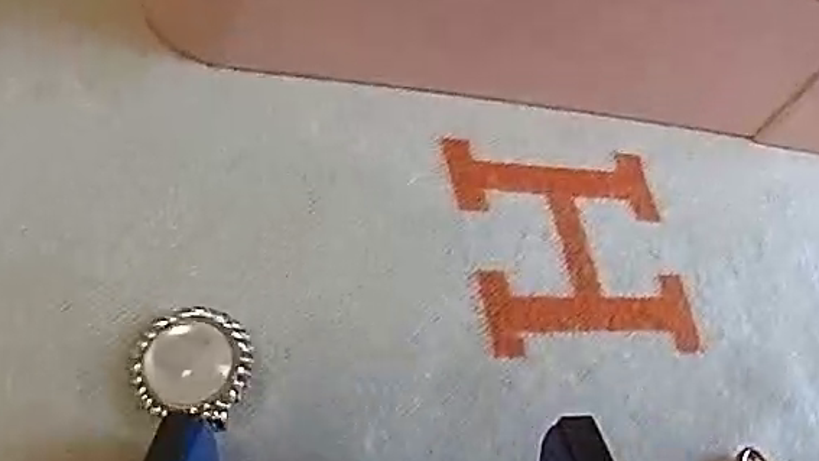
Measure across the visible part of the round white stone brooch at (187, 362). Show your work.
True size ≈ 1.9 cm
Endpoints: (133, 352), (252, 376)
Size in pixels = √((252 − 133)² + (376 − 352)²) = 121 px
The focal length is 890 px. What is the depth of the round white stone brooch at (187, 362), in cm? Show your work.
Distance from the camera = focal length × true size ÷ size in pixels = 890 × 1.9 ÷ 121 = 14.0 cm
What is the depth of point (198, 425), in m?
0.12
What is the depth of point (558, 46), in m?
0.16
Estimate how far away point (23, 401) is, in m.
0.12
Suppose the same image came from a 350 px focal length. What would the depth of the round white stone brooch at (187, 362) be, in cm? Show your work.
Distance from the camera = focal length × true size ÷ size in pixels = 350 × 1.9 ÷ 121 = 5.5 cm
